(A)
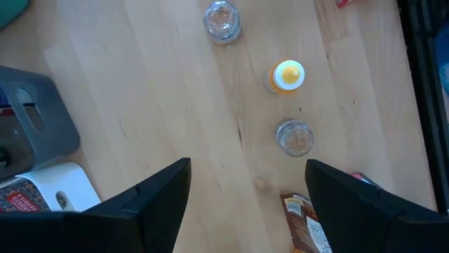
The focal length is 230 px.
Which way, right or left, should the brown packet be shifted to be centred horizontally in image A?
left
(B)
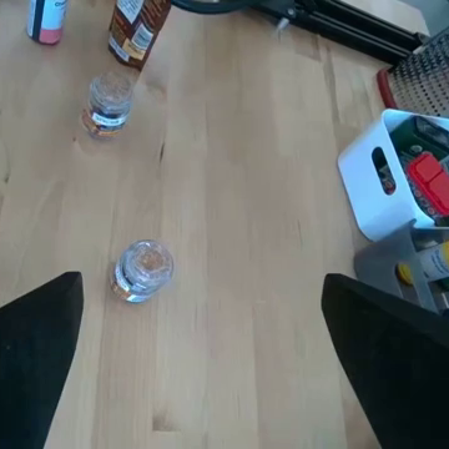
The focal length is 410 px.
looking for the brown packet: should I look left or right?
left
